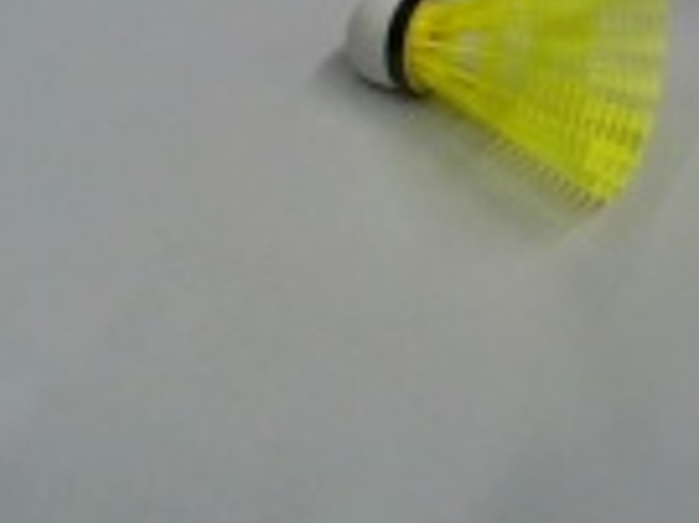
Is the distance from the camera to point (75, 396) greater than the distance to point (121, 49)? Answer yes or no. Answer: no
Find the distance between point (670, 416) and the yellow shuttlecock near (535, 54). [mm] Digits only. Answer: 93
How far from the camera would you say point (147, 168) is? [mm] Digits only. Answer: 280
